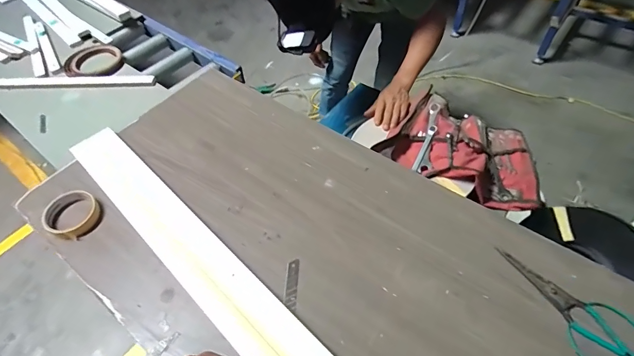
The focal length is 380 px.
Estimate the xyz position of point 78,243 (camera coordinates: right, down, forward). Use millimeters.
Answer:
(-401, 110, 629)

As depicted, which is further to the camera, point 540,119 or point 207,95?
point 540,119

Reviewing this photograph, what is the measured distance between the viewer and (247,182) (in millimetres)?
700

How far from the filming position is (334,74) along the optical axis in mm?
1599

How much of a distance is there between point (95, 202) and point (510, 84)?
2.372 meters

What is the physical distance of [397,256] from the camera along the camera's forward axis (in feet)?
1.948

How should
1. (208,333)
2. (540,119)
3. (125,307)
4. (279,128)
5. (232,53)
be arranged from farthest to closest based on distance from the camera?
(232,53)
(540,119)
(279,128)
(125,307)
(208,333)

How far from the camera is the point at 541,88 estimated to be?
7.549 feet

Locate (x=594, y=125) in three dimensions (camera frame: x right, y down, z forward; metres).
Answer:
(1.362, -0.258, 1.926)

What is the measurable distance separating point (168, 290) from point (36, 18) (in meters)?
1.762

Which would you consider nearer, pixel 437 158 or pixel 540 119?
pixel 437 158

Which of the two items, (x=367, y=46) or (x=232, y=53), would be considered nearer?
(x=367, y=46)

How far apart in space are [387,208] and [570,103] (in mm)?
1916

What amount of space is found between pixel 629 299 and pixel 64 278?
1.765m

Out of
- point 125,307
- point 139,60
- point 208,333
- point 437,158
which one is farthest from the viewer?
point 139,60

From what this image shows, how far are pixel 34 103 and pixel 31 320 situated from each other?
836mm

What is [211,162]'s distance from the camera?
0.727 metres

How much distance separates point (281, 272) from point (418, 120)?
0.628 meters

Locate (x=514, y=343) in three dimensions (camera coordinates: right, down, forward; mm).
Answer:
(256, 215, 507)

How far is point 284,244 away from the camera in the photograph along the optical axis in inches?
24.55

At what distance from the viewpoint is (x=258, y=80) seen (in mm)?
2221

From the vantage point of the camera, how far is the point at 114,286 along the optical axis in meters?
0.597

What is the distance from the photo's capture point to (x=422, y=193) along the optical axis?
0.655m
